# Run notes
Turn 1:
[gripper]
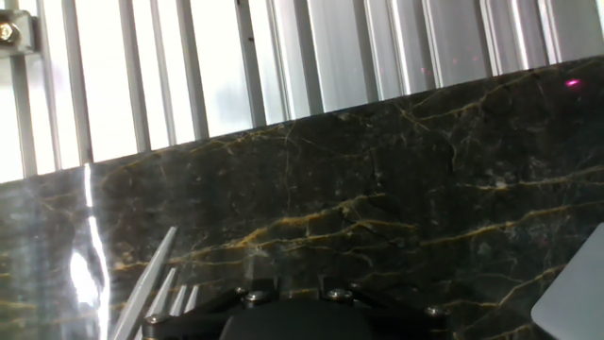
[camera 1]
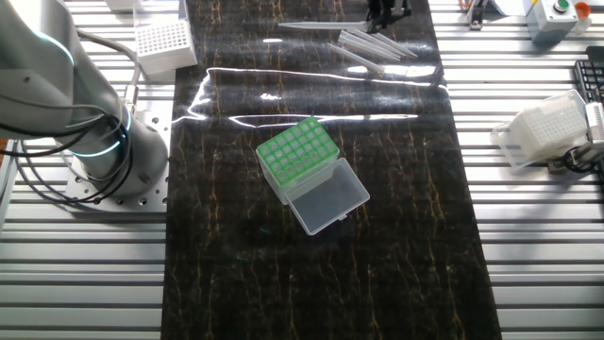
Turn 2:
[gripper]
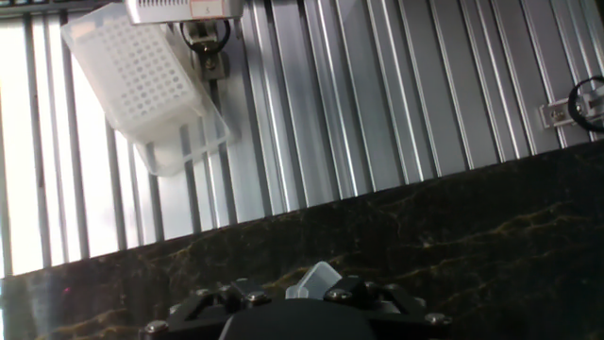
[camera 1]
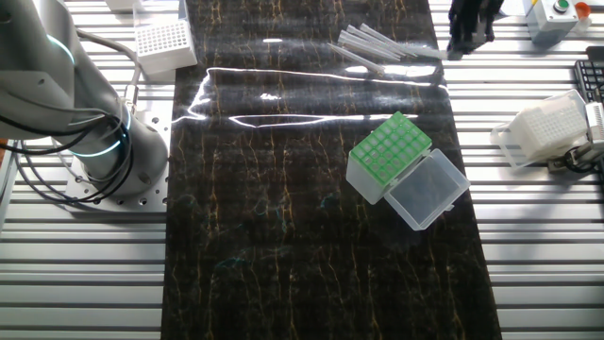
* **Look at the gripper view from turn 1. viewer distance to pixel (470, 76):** 28.5 cm.
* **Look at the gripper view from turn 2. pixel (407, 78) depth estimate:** 51.5 cm.
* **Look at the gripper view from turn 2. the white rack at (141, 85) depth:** 43.6 cm.
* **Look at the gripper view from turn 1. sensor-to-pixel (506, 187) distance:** 27.8 cm.
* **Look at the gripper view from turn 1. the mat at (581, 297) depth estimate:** 25.2 cm.
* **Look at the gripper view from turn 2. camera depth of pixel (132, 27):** 44.0 cm.
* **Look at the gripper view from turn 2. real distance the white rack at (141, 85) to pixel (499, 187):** 41.5 cm.
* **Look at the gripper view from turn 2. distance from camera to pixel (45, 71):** 49.0 cm.
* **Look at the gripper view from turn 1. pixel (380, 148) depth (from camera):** 28.2 cm.
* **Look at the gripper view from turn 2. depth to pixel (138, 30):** 44.0 cm.
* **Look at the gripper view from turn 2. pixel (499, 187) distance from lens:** 50.4 cm.
